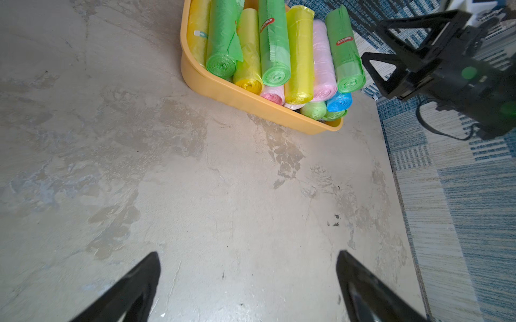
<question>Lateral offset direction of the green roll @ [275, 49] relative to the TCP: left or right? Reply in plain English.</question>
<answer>Confirmed: right.</answer>
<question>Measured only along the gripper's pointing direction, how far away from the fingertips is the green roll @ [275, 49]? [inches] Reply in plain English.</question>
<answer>Approx. 8.5 inches.</answer>
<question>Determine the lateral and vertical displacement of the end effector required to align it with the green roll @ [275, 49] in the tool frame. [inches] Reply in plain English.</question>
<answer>The gripper should go 1.4 inches to the right and 3.9 inches up.</answer>
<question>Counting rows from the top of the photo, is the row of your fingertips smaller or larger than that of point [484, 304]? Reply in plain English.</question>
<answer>The row number is smaller for the fingertips.</answer>
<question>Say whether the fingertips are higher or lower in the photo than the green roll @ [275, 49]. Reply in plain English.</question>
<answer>The fingertips are lower in the photo.</answer>
